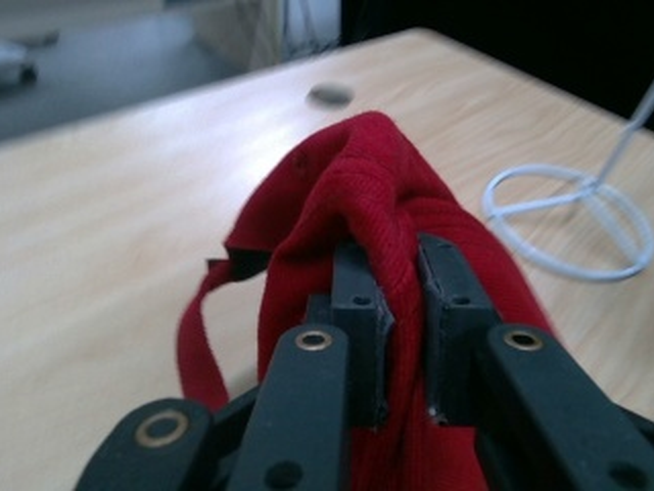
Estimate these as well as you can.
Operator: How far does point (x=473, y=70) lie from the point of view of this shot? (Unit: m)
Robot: roughly 0.555 m
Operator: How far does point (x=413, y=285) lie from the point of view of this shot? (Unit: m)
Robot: roughly 0.088 m
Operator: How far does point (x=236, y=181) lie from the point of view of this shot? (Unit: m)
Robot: roughly 0.369 m
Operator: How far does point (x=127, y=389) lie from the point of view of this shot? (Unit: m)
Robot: roughly 0.241 m
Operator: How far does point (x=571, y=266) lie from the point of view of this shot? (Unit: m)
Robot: roughly 0.322 m
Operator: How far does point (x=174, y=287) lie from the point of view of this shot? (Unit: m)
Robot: roughly 0.290 m
